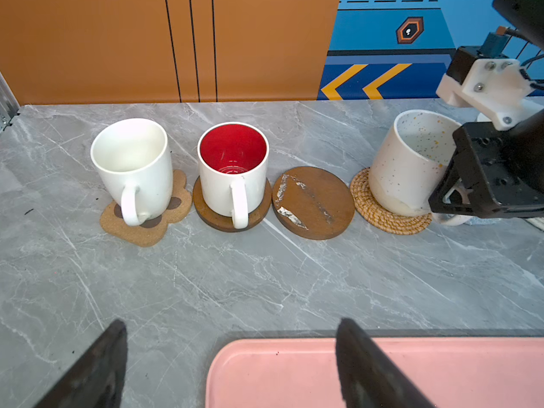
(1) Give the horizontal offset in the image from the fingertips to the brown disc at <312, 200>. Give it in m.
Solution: Right by 0.112 m
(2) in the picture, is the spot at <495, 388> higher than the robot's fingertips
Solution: No
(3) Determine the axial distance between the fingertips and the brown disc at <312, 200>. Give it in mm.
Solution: About 268 mm
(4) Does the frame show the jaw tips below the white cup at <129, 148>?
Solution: Yes
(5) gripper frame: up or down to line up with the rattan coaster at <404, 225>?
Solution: Down
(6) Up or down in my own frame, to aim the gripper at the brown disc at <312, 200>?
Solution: Down
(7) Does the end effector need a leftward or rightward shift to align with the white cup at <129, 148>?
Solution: Left
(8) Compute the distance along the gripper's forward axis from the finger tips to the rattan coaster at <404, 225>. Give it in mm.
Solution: About 238 mm
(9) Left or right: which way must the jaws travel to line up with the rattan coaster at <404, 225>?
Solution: Right
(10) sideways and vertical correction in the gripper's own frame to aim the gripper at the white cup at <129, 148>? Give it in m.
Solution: Left by 0.121 m; down by 0.047 m
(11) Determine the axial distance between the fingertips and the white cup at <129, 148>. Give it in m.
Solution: About 0.268 m
